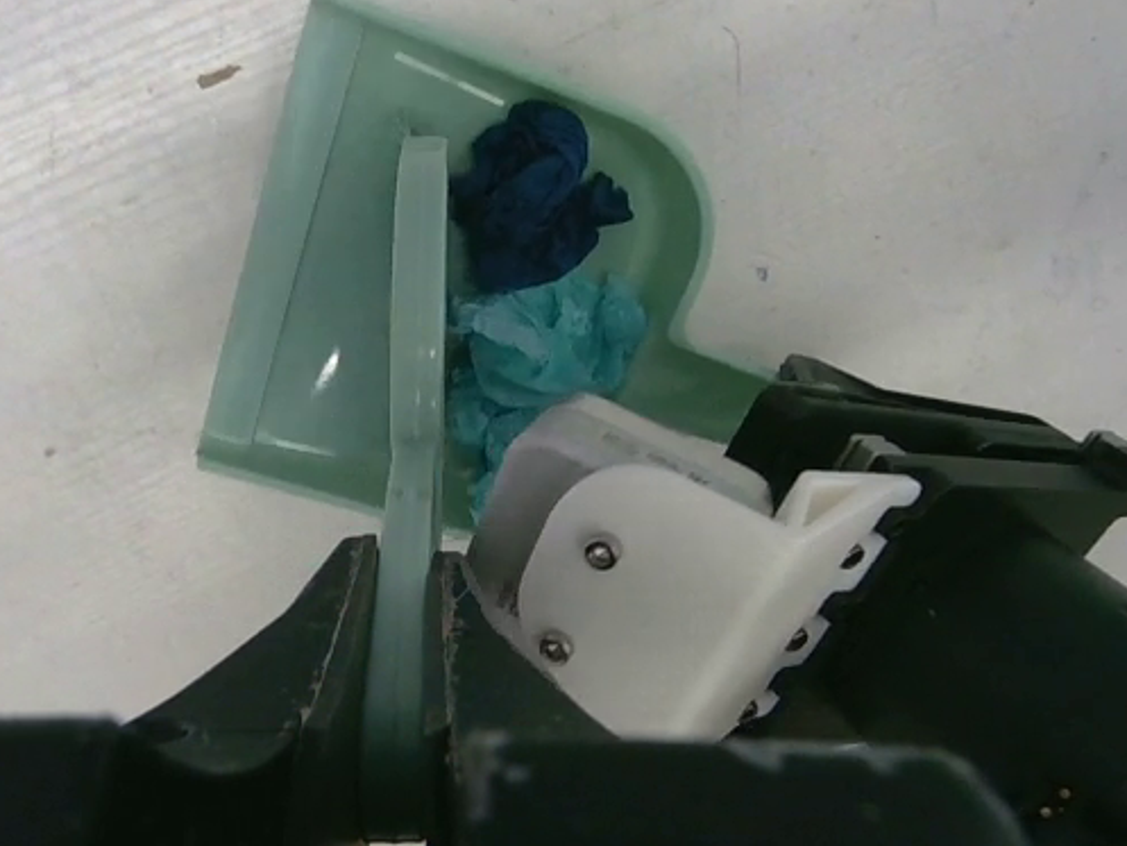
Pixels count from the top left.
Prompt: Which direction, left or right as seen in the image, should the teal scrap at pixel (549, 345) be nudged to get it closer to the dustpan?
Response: left

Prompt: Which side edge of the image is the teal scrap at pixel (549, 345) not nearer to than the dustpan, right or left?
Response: left

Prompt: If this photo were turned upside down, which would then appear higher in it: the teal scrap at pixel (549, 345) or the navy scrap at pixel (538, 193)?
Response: the teal scrap

